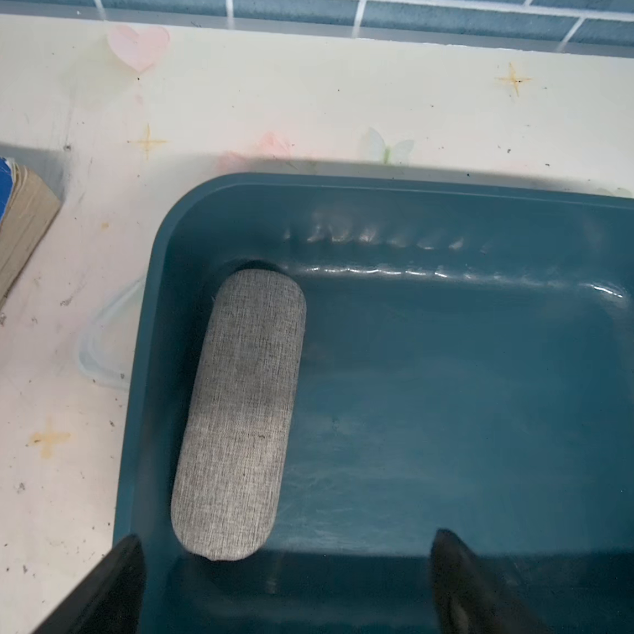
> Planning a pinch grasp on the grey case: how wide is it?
About 0.057 metres, judging by the image.
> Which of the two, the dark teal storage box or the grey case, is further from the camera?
The dark teal storage box.
